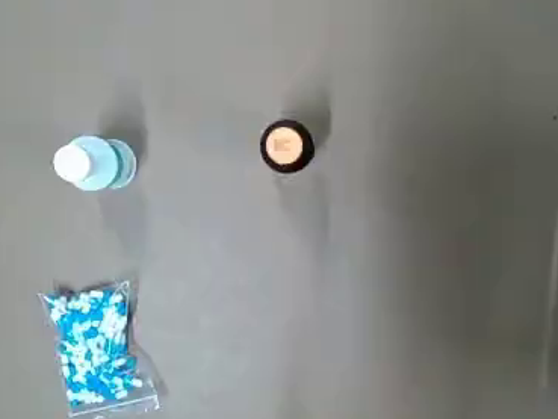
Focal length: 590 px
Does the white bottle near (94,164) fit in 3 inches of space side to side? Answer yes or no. Yes
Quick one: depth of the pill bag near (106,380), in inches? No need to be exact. 23
